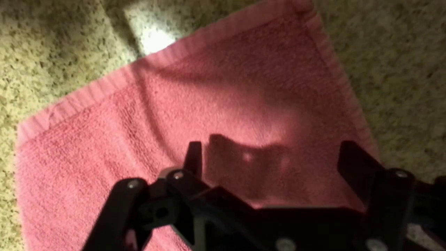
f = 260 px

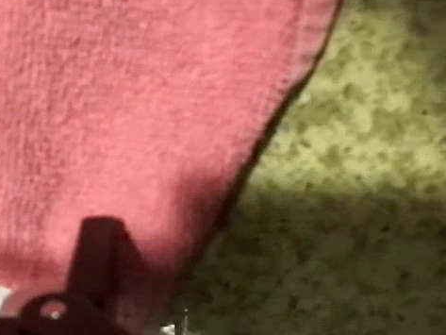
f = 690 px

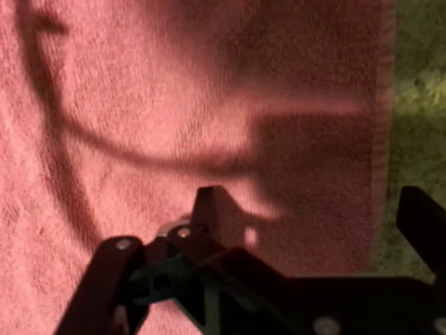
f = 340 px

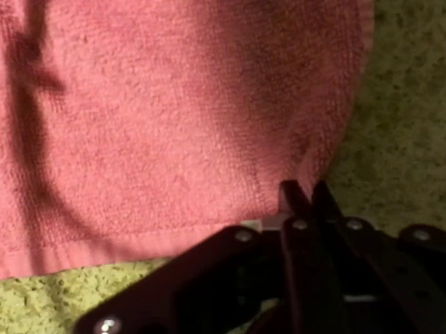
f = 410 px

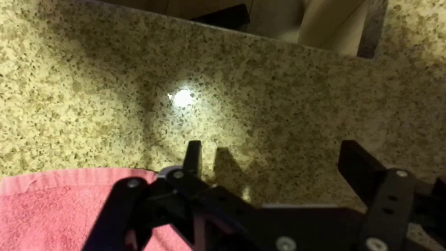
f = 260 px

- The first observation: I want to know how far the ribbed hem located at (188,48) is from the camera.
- The ribbed hem located at (188,48) sits about 16.8 centimeters away.
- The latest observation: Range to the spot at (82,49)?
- Roughly 20.6 centimeters from the viewpoint.
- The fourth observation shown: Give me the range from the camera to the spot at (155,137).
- That's 17.5 centimeters.
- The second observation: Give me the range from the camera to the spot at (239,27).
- The camera is 15.7 centimeters from the spot at (239,27).
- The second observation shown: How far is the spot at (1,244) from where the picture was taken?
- The spot at (1,244) sits about 17.0 centimeters away.
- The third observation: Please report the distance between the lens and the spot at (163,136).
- 16.4 centimeters from the camera.
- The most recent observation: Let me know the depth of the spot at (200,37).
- The spot at (200,37) sits about 19.9 centimeters away.
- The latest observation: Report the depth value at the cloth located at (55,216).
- About 20.0 centimeters from the camera.
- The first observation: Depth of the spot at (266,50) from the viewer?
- About 16.6 centimeters.
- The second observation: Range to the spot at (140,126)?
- About 16.4 centimeters.
